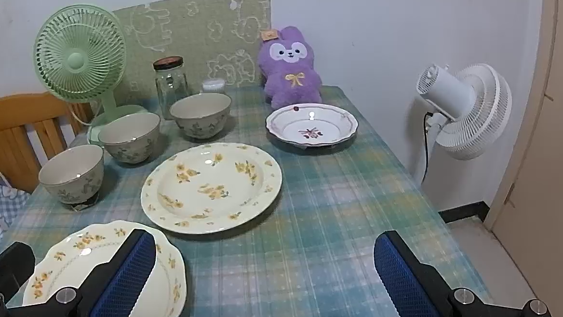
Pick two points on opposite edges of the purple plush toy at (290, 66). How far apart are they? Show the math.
Actual span ≈ 12.2 cm
Opposite edges: (263, 73), (313, 62)
Apparent span = √((313 - 263)² + (73 - 62)²) = 51 px
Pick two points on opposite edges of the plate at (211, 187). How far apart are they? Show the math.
Actual span ≈ 20.3 cm
Opposite edges: (142, 205), (280, 170)
Apparent span = √((280 - 142)² + (205 - 170)²) = 142 px
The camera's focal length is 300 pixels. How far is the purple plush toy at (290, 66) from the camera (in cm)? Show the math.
Depth = focal length × actual span / apparent span = 300 × 12.2 / 51 = 71.8 cm
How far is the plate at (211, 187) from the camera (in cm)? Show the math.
Depth = focal length × actual span / apparent span = 300 × 20.3 / 142 = 42.9 cm
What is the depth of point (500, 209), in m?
1.056
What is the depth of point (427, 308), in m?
0.068
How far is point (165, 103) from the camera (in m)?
0.666
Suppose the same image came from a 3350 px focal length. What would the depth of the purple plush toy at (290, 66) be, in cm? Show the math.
Depth = focal length × actual span / apparent span = 3350 × 12.2 / 51 = 801.4 cm
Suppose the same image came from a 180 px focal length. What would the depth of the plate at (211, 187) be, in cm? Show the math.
Depth = focal length × actual span / apparent span = 180 × 20.3 / 142 = 25.7 cm
